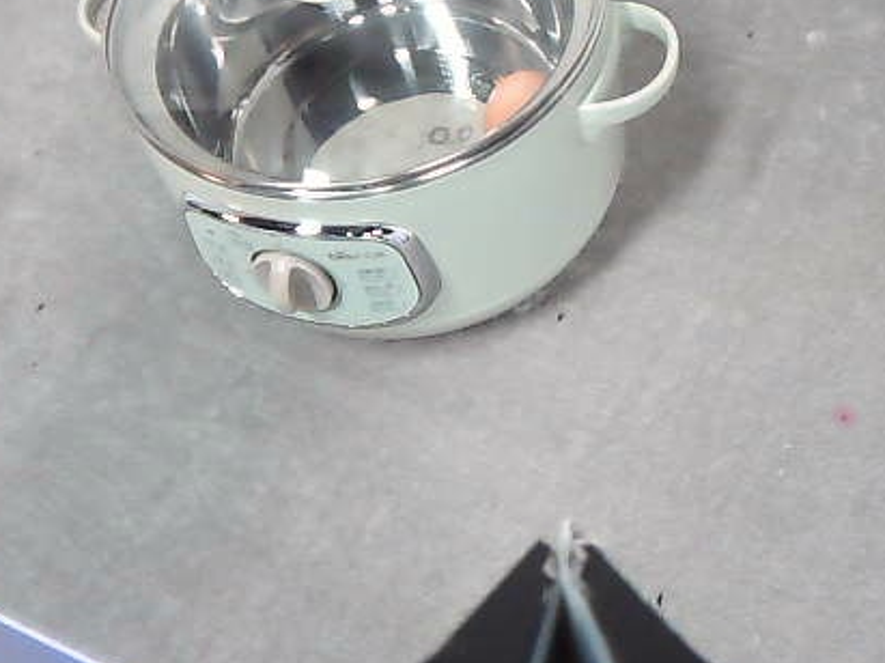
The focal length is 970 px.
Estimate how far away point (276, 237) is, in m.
0.43
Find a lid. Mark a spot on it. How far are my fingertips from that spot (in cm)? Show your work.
Where the fingertips would meet: pixel (571, 563), depth ≈ 13.4 cm
Lid: pixel (336, 29), depth ≈ 54.0 cm
Ahead = object depth − fingertip depth = 54.0 − 13.4 = 40.6 cm
Right of the fingertips ≈ -13.1 cm
Down from the fingertips ≈ -21.9 cm
Distance = √(ahead² + right² + down²) = √(40.6² + (-13.1)² + (-21.9)²) = 48.0 cm
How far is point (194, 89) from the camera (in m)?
0.49
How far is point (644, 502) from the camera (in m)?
0.47
